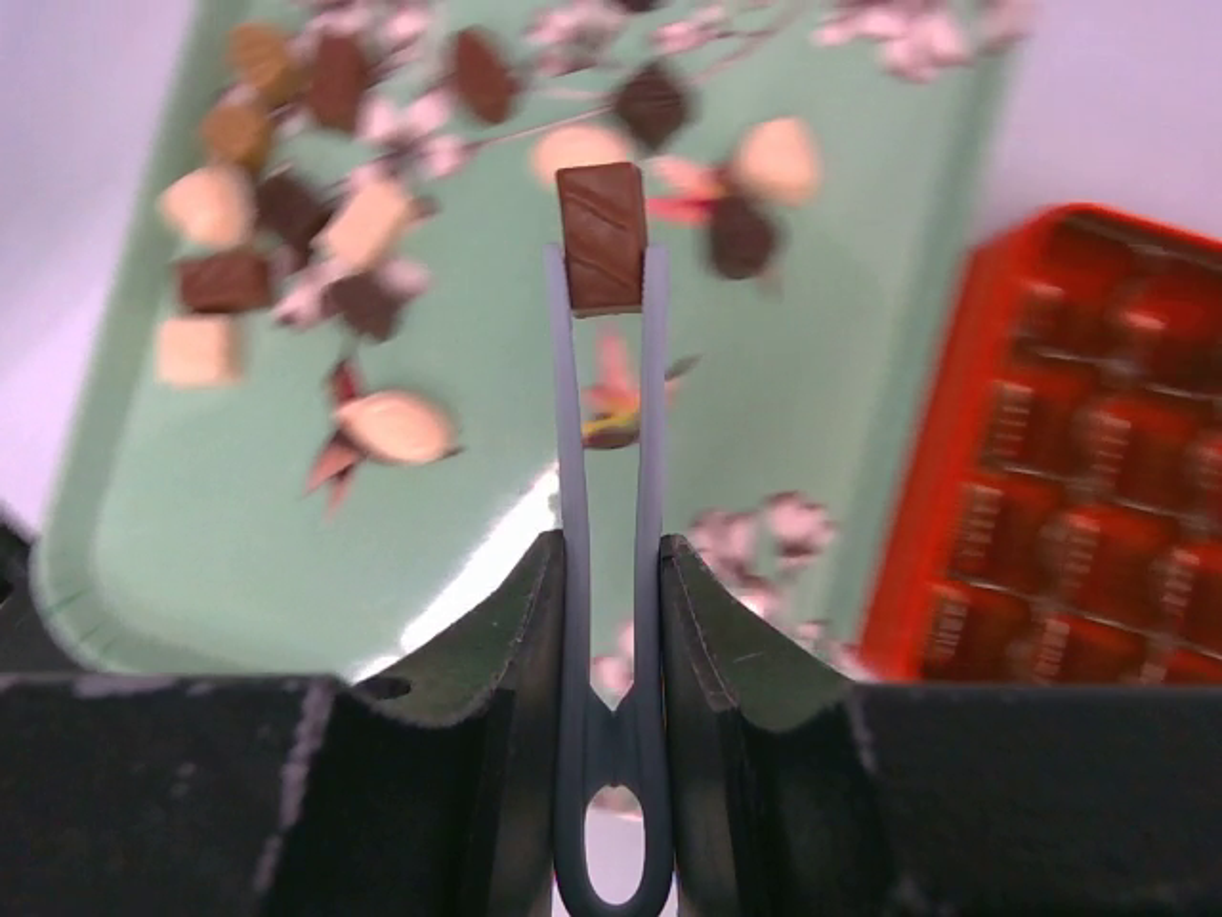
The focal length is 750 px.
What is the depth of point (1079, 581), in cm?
27.1
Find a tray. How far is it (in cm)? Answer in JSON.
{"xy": [1054, 554], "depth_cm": 27.6}
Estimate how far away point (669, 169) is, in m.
0.295
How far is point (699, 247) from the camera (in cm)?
29.5
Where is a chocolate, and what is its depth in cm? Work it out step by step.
Pixel: (652, 106)
Edge pixels: (628, 81), (677, 130)
Apparent size = √((677 - 628)² + (130 - 81)²) = 69 px
Physical size ≈ 2.6 cm
Distance = focal length · physical size / apparent size = 750 · 2.6 / 69 = 28.3 cm
